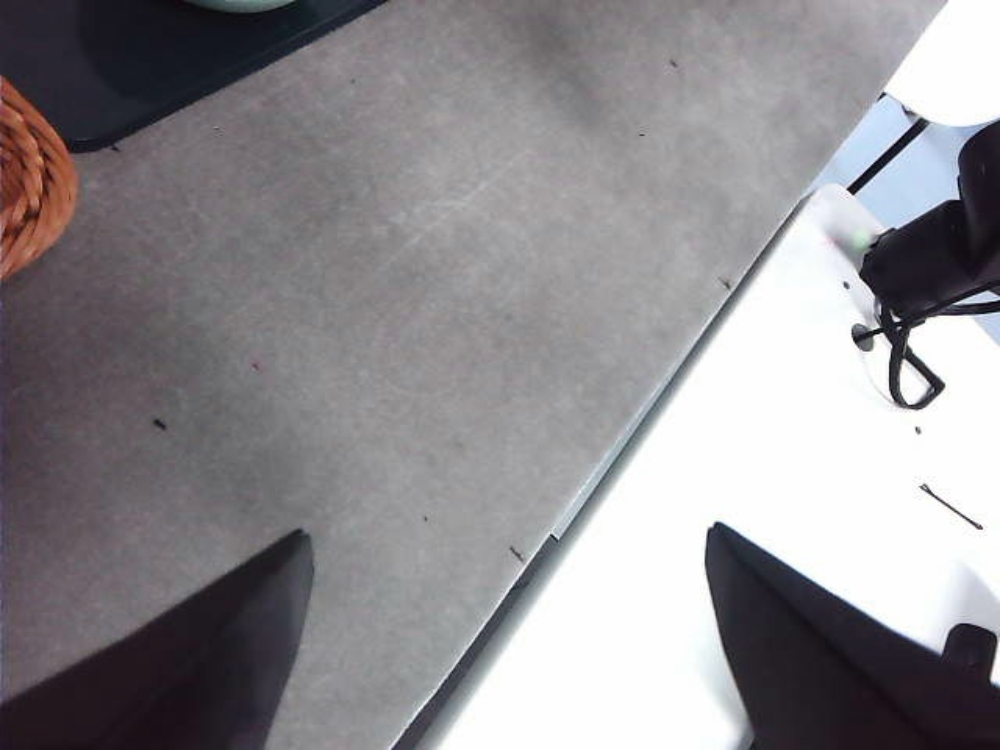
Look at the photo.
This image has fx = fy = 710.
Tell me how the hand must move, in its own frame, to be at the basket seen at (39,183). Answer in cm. Your fingertips get to the basket seen at (39,183) if you move the hand 15.0 cm to the left, 4.9 cm up and 12.6 cm forward.
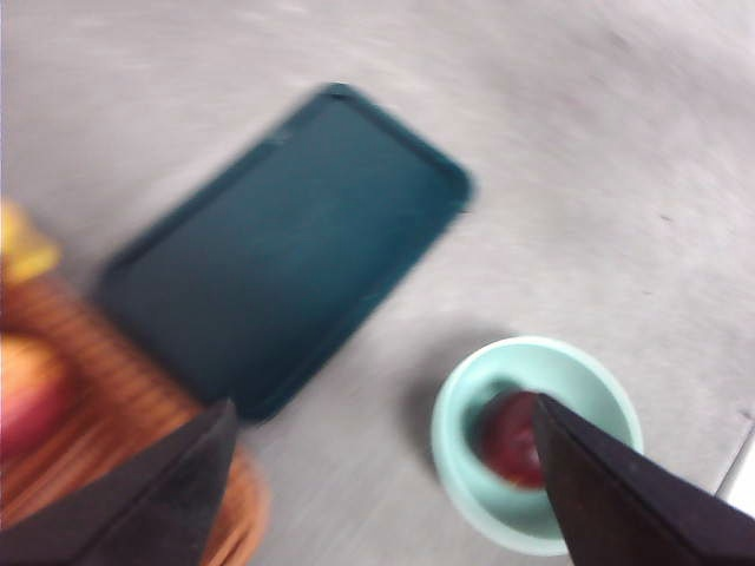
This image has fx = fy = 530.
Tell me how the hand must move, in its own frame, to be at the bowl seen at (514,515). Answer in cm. Your fingertips get to the bowl seen at (514,515) if you move the hand 7.8 cm to the right, 17.9 cm down and 15.5 cm forward.
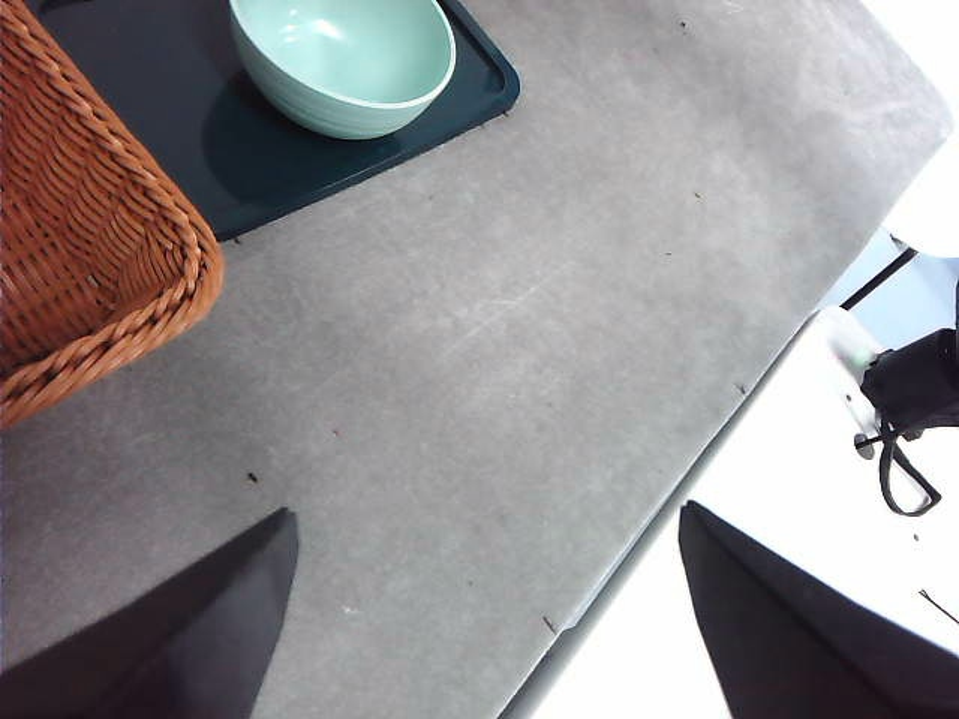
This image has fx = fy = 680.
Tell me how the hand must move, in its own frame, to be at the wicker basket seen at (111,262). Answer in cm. Your fingertips get to the wicker basket seen at (111,262) if you move the hand 16.4 cm to the left, 0.7 cm up and 18.5 cm forward.
